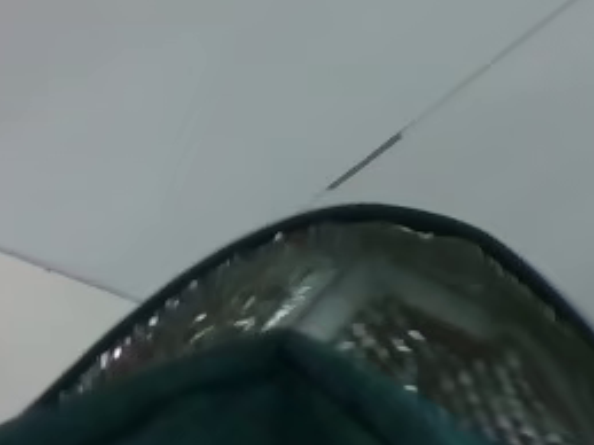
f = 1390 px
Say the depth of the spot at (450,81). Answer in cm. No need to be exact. 63
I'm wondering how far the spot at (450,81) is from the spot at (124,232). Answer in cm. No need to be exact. 16
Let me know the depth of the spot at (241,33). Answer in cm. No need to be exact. 53
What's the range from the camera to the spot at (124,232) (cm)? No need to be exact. 61
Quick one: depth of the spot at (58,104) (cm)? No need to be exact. 51
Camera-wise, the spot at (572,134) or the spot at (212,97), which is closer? spot at (212,97)
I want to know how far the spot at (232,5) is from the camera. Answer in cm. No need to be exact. 51
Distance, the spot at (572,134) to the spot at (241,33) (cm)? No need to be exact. 27
